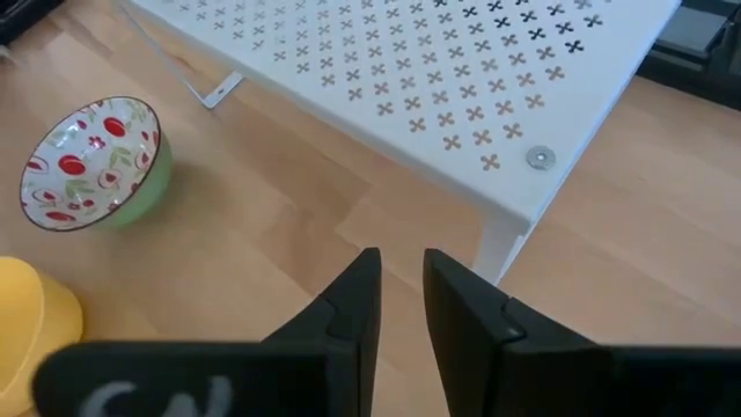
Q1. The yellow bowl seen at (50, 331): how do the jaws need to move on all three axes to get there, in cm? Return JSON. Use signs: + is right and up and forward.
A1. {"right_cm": -23.7, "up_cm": -11.8, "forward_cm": 12.3}

